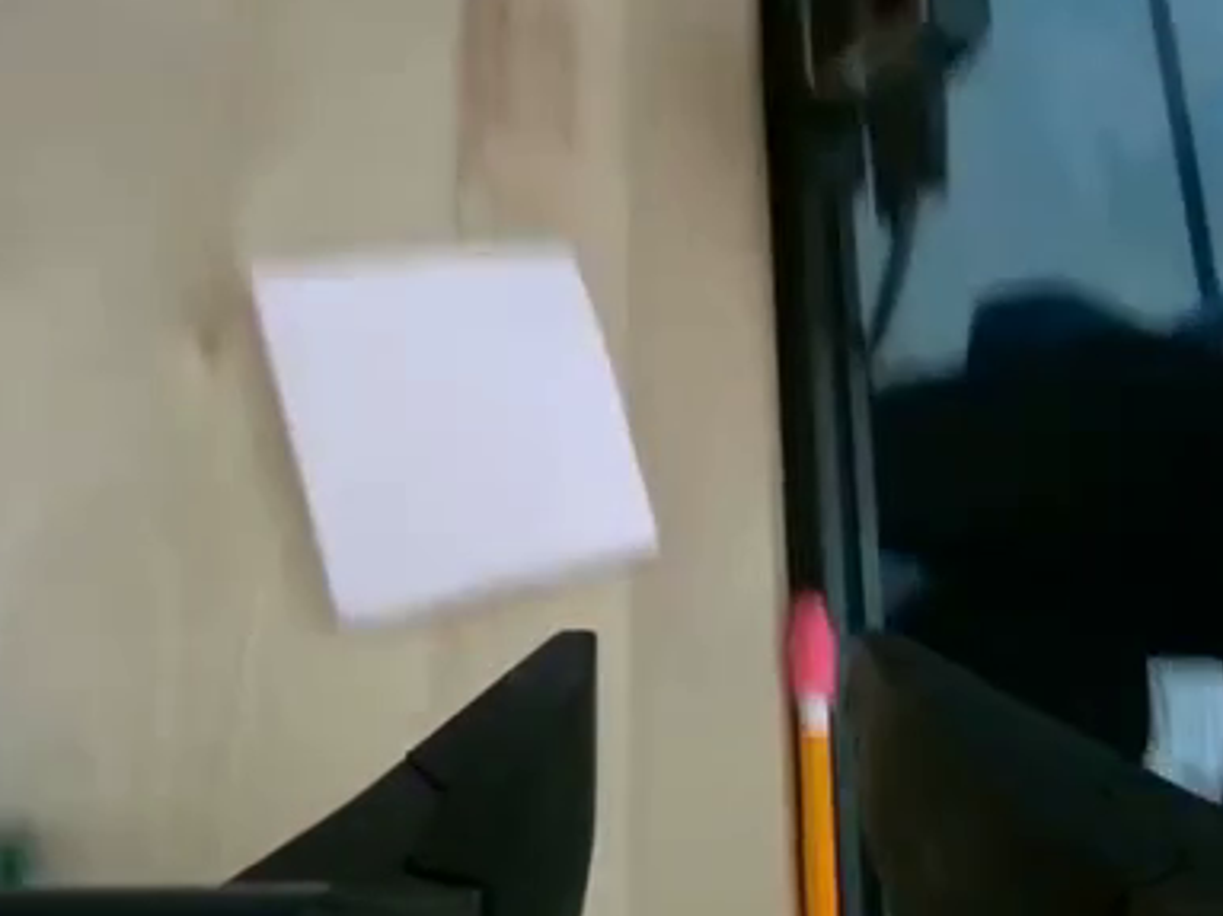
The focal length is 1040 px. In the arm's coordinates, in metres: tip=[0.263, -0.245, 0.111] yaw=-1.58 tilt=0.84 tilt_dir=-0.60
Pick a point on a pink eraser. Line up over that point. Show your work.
Pink eraser: pixel (812, 649)
Where the gripper would land: (366, 759)
Gap right in the picture: about 0.113 m
Gap up in the picture: about 0.032 m
Picture right, in the arm's axes = (cos(yaw), sin(yaw)) = (cos(-1.58), sin(-1.58)) = (-0.009, -1.000)
Picture up, in the arm's axes = (-sin(yaw), cos(yaw)) = (1.000, -0.009)
Move = gap right * picture right + gap up * picture up = 0.113 * (-0.009, -1.000) + 0.032 * (1.000, -0.009) = (0.031, -0.113) m
Goal = tip + move = (0.263, -0.245) + (0.031, -0.113) = (0.294, -0.358) m
Length of the move = sqrt(0.031^2 + (-0.113)^2) = 0.117 m
Lined up before the move (within 0.02 m)? 0.117 >= 0.02, so no
